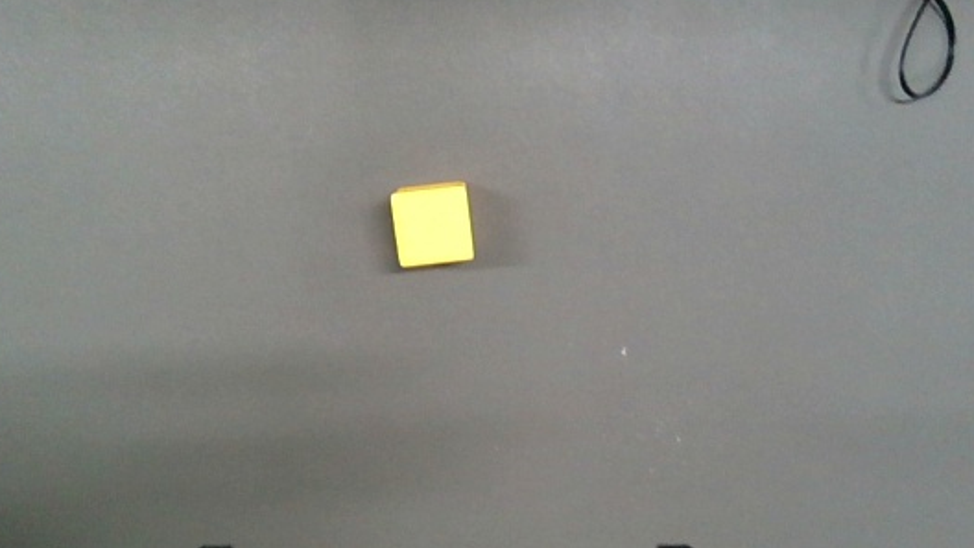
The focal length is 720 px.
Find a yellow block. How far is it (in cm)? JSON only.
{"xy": [430, 214], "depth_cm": 48.0}
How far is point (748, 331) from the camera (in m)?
0.55
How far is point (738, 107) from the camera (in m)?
0.51
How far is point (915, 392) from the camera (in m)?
0.57
